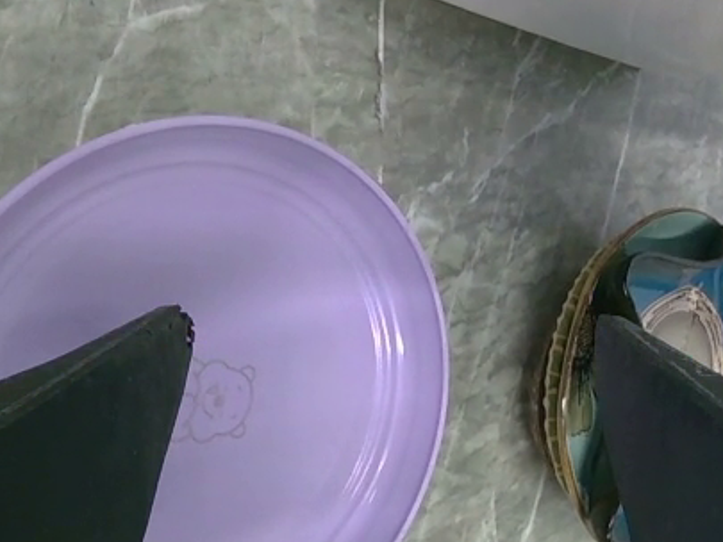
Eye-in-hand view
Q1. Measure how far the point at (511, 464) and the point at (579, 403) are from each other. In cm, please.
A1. It's about 6.1 centimetres.

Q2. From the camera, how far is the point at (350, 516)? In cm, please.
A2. It's 29.8 centimetres away.

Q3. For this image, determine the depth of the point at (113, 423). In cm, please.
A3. Roughly 11.7 centimetres.

